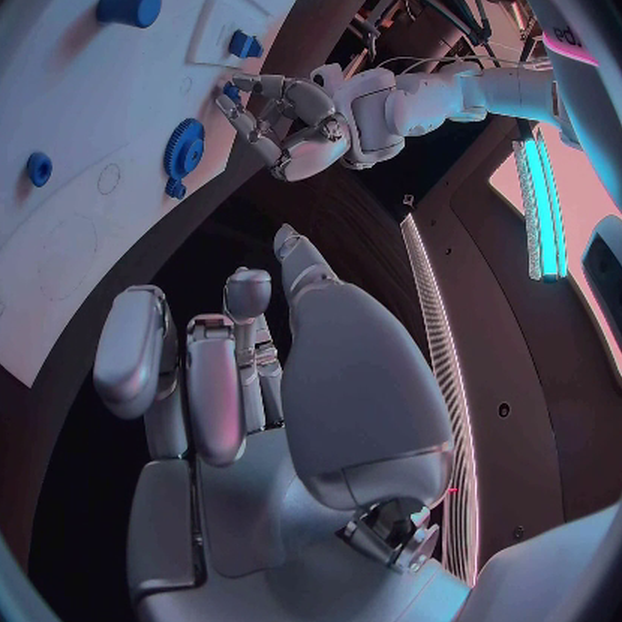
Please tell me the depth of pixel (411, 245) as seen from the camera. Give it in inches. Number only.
110.6
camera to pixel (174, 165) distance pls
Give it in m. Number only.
0.165
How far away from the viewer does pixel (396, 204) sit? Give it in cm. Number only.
301.7
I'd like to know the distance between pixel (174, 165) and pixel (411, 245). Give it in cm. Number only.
321.2
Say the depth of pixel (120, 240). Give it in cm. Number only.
14.4
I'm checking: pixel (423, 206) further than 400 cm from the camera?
no
